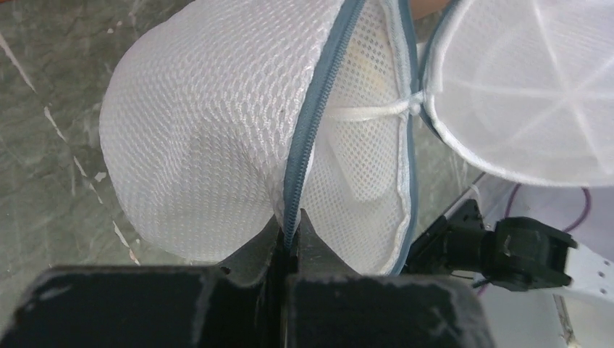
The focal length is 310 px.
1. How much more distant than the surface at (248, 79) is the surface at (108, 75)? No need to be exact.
about 6 in
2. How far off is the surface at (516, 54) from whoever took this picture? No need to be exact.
about 7 in
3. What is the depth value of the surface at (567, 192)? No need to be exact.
about 24 in
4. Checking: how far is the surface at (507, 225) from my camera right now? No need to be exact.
about 16 in
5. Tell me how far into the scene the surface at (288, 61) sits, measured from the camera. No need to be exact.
about 4 in
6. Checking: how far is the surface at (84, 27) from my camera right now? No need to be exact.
about 10 in
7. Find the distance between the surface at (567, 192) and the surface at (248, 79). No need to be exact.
about 28 in
